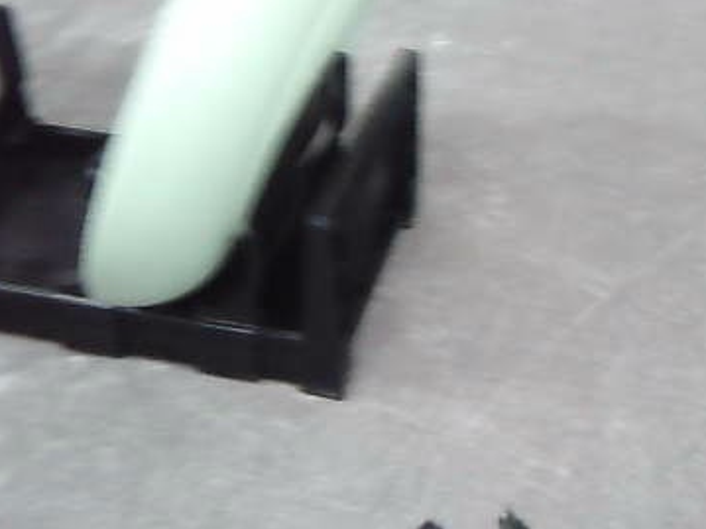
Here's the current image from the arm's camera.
Camera-to-point at <124, 219> range? No need to be exact. About 25 centimetres
Depth to the point at <514, 472>, please. No need to be exact. About 29 centimetres
Depth check: which is nearer the camera, the point at <437, 469> or the point at <415, 79>? The point at <437, 469>
